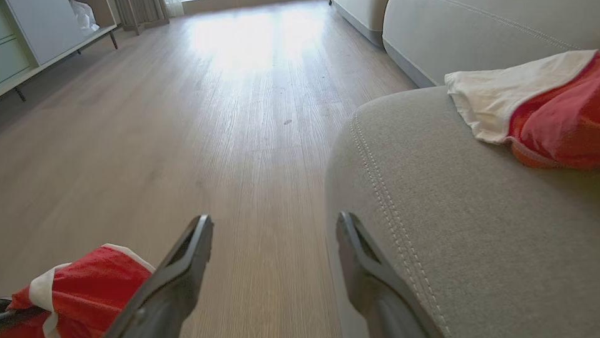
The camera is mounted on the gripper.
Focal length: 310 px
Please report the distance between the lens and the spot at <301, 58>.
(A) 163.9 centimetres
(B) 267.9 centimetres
(A)
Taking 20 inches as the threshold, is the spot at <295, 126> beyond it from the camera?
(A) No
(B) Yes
(B)
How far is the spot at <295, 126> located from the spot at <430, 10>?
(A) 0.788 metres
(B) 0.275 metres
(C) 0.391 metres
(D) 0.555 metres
(D)
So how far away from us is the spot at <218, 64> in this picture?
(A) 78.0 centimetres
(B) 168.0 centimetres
(B)
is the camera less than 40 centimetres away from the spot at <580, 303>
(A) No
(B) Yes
(B)
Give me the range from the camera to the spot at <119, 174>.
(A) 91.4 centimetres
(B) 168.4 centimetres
(A)
